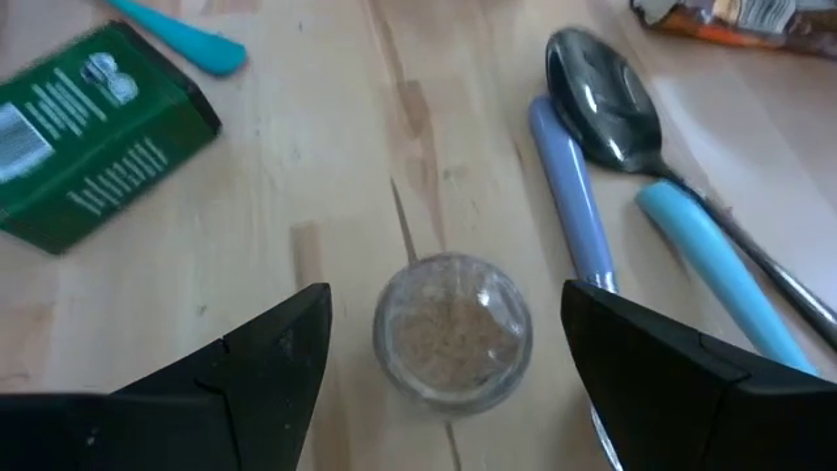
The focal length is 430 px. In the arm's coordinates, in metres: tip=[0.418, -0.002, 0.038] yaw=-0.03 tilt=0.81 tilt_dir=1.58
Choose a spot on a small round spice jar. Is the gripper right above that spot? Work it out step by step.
Small round spice jar: at (478, 348)
Where the gripper would land: (457, 313)
Offset right in the picture ≈ 0.005 m
Offset up in the picture ≈ -0.009 m
Picture right, in the arm's axes = (cos(yaw), sin(yaw)) = (cos(-0.03), sin(-0.03)) = (1.000, -0.030)
Picture up, in the arm's axes = (-sin(yaw), cos(yaw)) = (0.030, 1.000)
Move = offset right × picture right + offset up × picture up = 0.005 × (1.000, -0.030) + (-0.009) × (0.030, 1.000) = (0.005, -0.009) m
Target = tip + move = (0.418, -0.002) + (0.005, -0.009) = (0.423, -0.011) m
Distance to move = √(0.005² + (-0.009)²) = 0.010 m
Lined up (within 0.02 m)? 0.010 < 0.02, so yes
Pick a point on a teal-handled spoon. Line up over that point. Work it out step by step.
Teal-handled spoon: at (211, 51)
Where the gripper would land: (457, 313)
Offset right in the picture ≈ -0.109 m
Offset up in the picture ≈ 0.134 m
Picture right, in the arm's axes = (cos(yaw), sin(yaw)) = (cos(-0.03), sin(-0.03)) = (1.000, -0.030)
Picture up, in the arm's axes = (-sin(yaw), cos(yaw)) = (0.030, 1.000)
Move = offset right × picture right + offset up × picture up = -0.109 × (1.000, -0.030) + 0.134 × (0.030, 1.000) = (-0.105, 0.137) m
Target = tip + move = (0.418, -0.002) + (-0.105, 0.137) = (0.313, 0.135) m
Distance to move = √((-0.105)² + 0.137²) = 0.173 m
Lined up to begin with (within 0.02 m)? 0.173 ≥ 0.02, so no
